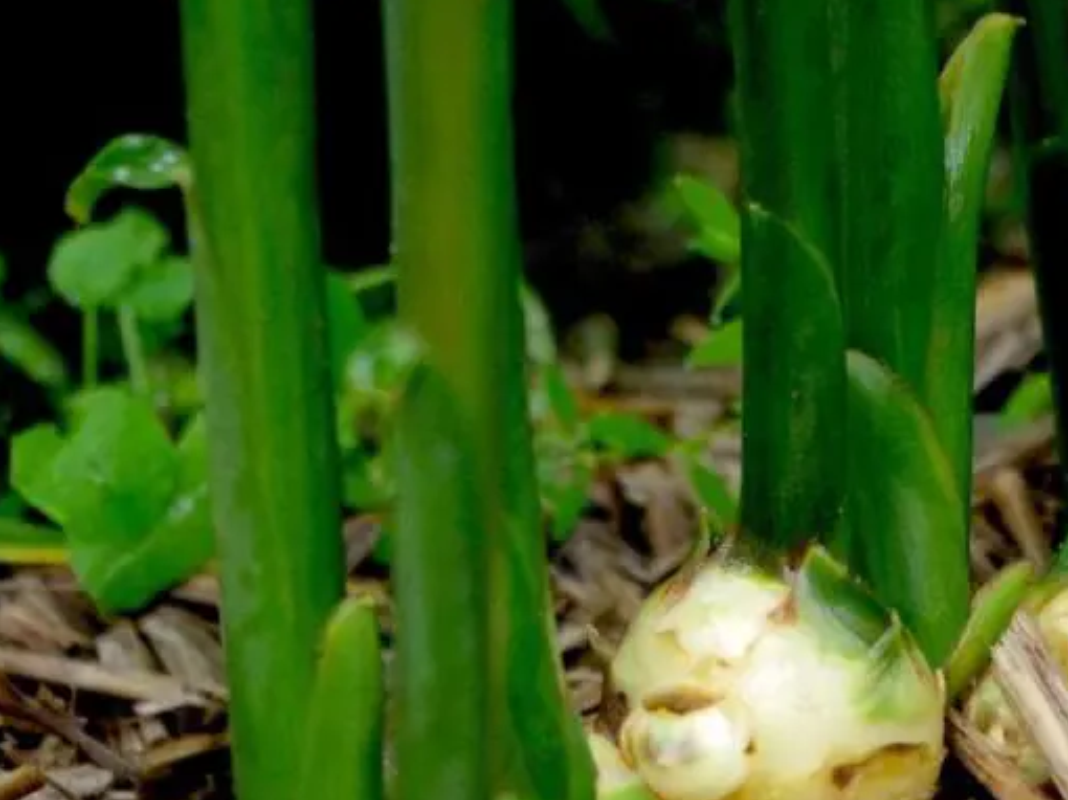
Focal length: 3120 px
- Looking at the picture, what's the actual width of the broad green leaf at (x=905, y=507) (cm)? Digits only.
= 1.2
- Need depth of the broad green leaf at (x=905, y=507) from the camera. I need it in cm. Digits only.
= 33.3
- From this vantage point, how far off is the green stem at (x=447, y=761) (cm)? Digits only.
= 27.0
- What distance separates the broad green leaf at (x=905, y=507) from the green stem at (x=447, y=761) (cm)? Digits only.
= 7.8
